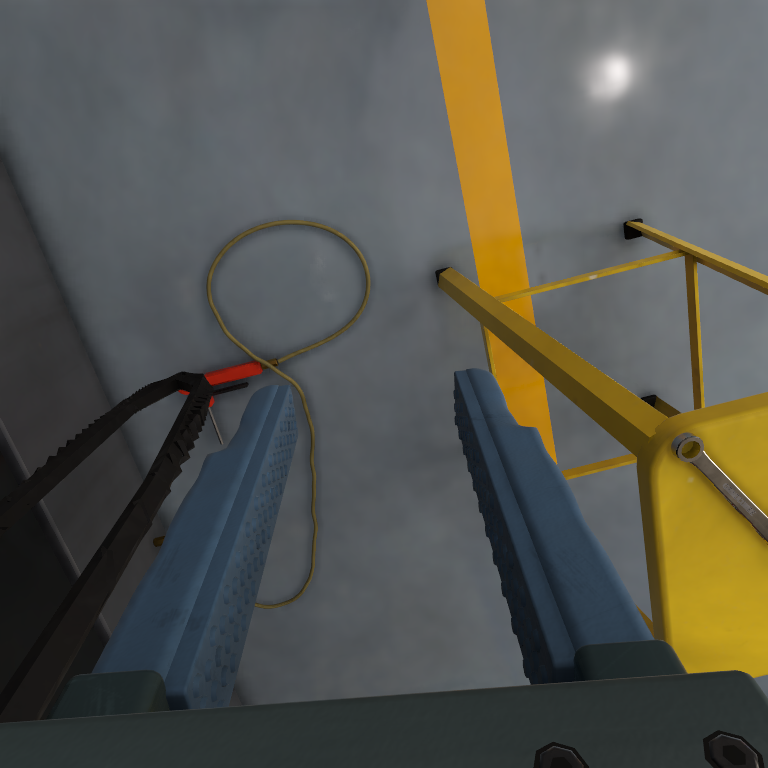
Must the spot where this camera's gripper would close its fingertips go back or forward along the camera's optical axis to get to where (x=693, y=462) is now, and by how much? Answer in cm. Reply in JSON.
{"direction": "forward", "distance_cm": 26.6}

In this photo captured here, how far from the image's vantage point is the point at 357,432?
112.1 cm

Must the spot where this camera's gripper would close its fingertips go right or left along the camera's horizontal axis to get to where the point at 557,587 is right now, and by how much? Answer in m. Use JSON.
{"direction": "right", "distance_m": 0.028}

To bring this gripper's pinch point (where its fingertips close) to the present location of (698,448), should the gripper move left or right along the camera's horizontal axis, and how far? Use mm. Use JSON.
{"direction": "right", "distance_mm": 240}

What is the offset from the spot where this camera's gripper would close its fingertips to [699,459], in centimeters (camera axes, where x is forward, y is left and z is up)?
(26.5, -24.3, -5.2)

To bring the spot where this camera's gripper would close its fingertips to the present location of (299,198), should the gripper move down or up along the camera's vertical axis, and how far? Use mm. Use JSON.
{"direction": "up", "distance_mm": 323}

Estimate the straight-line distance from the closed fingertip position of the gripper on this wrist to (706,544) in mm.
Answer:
421

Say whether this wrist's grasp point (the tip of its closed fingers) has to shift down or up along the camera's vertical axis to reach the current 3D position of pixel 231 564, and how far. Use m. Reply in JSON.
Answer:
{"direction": "down", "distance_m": 0.025}

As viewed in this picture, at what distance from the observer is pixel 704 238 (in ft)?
3.422

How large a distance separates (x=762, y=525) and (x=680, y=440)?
0.114 meters

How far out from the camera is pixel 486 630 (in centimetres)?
130.4

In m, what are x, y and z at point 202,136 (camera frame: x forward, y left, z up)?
(0.931, 0.297, 0.405)

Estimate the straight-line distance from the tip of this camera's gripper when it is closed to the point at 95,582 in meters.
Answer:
0.283

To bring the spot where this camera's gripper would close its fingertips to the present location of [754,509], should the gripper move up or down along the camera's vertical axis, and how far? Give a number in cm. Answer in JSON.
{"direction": "down", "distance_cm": 9.4}

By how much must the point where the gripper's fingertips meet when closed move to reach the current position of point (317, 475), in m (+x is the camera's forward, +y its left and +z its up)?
(0.978, 0.131, -0.179)

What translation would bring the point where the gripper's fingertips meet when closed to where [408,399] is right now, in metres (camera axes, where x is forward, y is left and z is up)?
(0.938, -0.050, -0.024)

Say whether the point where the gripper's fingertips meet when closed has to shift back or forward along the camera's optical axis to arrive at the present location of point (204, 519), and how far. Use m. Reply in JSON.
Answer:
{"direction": "back", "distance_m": 0.062}

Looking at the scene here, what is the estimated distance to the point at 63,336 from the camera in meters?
0.956
